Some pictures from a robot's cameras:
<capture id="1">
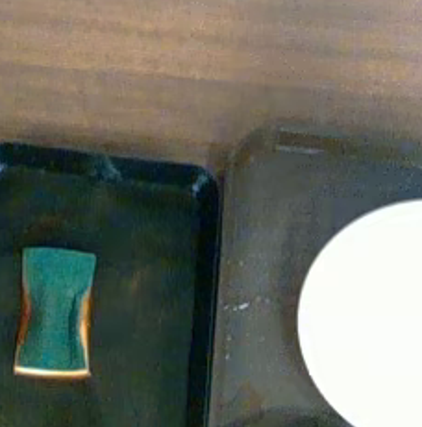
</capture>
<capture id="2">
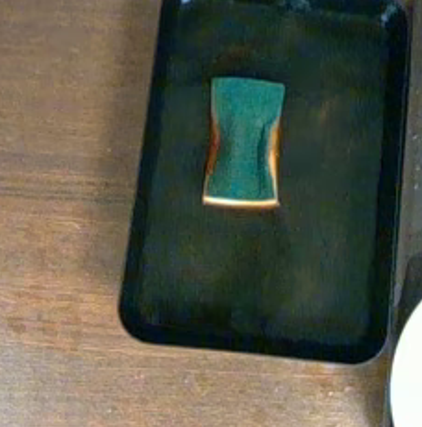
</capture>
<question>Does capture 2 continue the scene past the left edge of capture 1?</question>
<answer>yes</answer>
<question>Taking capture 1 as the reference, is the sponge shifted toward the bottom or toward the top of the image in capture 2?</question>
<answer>toward the top</answer>
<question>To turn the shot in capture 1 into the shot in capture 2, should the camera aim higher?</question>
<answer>no</answer>
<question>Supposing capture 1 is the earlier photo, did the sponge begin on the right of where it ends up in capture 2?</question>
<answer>no</answer>
